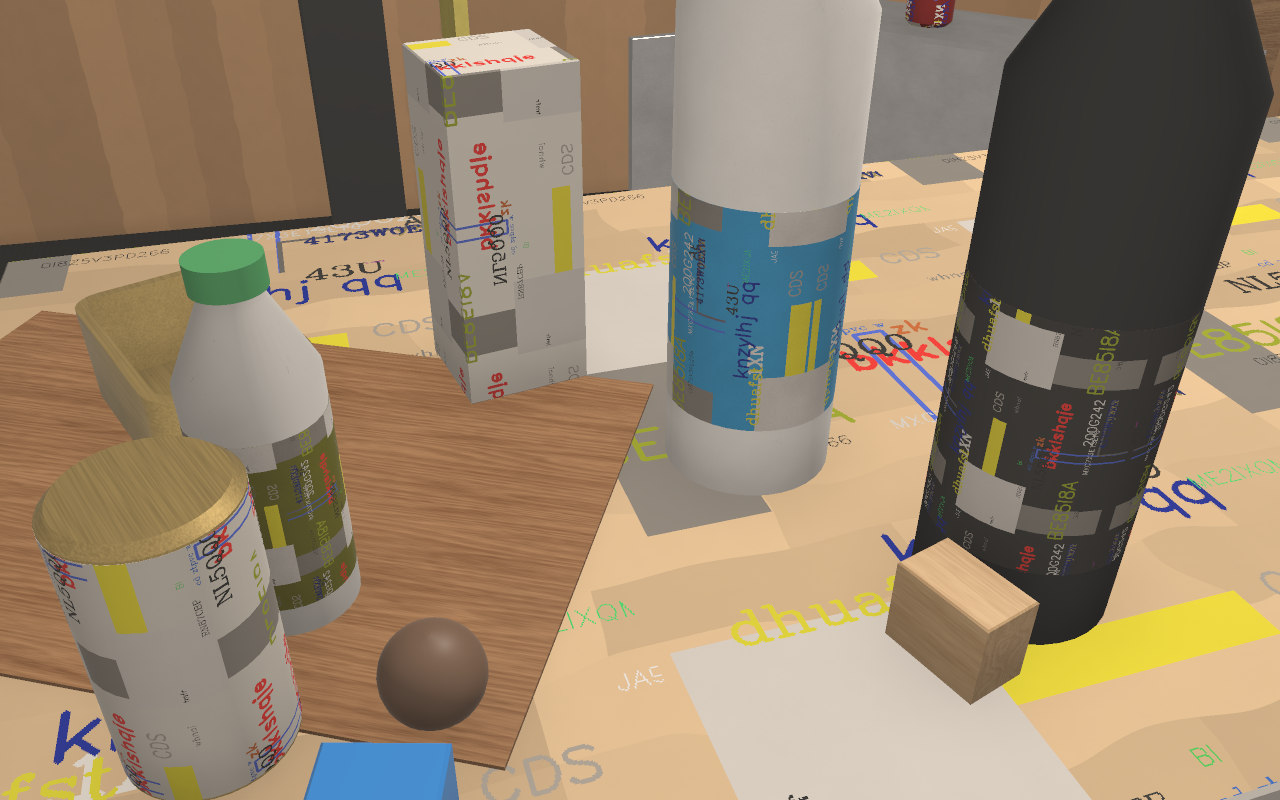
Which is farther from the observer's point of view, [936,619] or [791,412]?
[791,412]

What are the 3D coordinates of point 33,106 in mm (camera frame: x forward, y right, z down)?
(2811, -1575, -762)

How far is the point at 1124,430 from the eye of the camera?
40.8 centimetres

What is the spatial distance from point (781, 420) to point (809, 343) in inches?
1.68

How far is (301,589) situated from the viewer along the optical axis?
45.5cm

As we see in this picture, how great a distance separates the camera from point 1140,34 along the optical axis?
1.124 ft

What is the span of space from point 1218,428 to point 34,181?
307.6 cm

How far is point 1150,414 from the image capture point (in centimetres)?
40.9

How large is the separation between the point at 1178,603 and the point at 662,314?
1.167ft

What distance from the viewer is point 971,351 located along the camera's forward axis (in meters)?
0.42

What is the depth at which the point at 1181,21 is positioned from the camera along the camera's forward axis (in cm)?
33.9

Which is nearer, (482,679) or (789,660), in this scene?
(482,679)

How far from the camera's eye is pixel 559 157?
56.8cm

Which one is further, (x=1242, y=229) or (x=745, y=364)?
(x=1242, y=229)

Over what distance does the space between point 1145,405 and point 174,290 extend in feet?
1.71

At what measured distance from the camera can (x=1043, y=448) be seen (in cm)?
41.6

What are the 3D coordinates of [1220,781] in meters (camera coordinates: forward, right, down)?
(0.409, 0.219, 0.144)
